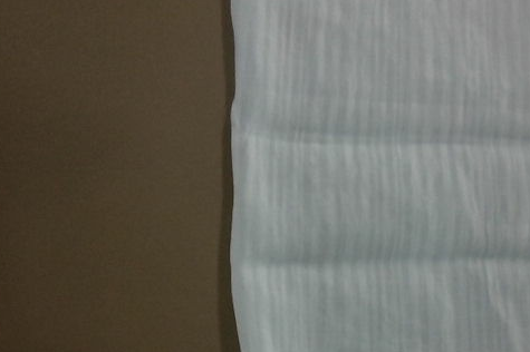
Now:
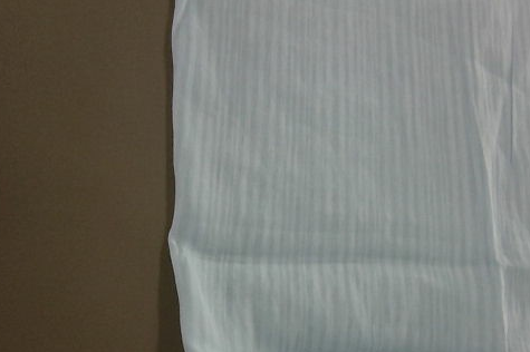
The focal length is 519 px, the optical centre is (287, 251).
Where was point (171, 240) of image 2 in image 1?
[233, 113]
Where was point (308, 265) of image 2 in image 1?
[404, 146]
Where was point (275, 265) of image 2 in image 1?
[362, 146]
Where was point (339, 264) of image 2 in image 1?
[443, 145]
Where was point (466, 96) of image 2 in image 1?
out of view
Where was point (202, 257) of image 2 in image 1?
[271, 136]
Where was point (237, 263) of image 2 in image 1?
[315, 143]
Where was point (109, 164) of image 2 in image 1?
[149, 16]
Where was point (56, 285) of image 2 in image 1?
[89, 170]
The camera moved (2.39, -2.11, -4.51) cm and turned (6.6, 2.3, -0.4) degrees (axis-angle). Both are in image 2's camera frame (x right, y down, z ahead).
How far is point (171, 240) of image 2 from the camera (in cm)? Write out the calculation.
In image 1: (233, 113)
Lens distortion: small
With the camera's turn undone = (233, 113) rotated by (-6.6, -2.3, 0.4) degrees = (214, 174)
Parallax in y = 174 − 240 = -66 px
Pixels from centre = 174 − 251 = -77 px
Depth = (focal length × move down − pixels from centre × move ahead) / parallax = (519 × (-2.11) − (-77) × (-4.51)) / (-66) = (-1095.09 − 347.27) / (-66) = -1442.36 / (-66) = 21.9 cm
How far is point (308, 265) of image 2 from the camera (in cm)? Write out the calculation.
In image 1: (404, 146)
Lens distortion: small
With the camera's turn undone = (404, 146) rotated by (-6.6, -2.3, 0.4) degrees = (381, 208)
Parallax in x = 381 − 308 = 73 px
Pixels from centre = 381 − 287 = 94 px
Depth = (focal length × move right − pixels from centre × move ahead) / parallax = (519 × 2.39 − 94 × (-4.51)) / 73 = (1240.41 − (-423.94)) / 73 = 1664.35 / 73 = 22.8 cm
